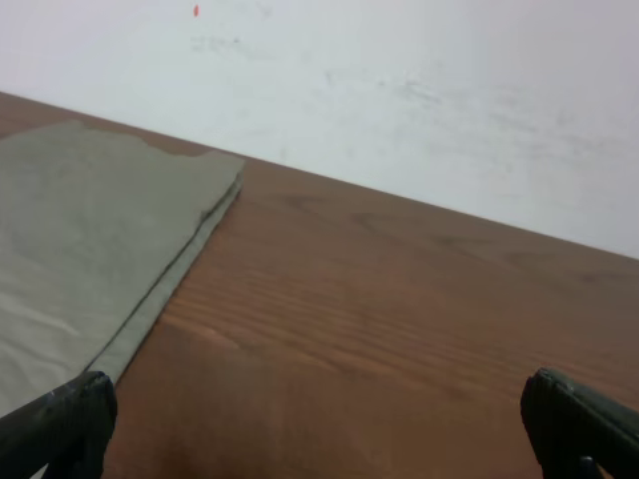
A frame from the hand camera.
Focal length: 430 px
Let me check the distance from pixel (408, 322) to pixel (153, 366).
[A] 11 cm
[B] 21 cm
B
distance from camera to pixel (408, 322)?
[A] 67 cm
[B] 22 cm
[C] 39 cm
C
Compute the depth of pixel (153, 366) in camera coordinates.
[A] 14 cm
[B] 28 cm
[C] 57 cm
B
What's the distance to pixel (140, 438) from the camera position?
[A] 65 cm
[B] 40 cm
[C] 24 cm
C
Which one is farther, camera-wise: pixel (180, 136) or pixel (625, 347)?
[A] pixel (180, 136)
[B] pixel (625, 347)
A
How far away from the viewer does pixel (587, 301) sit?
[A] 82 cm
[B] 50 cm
B
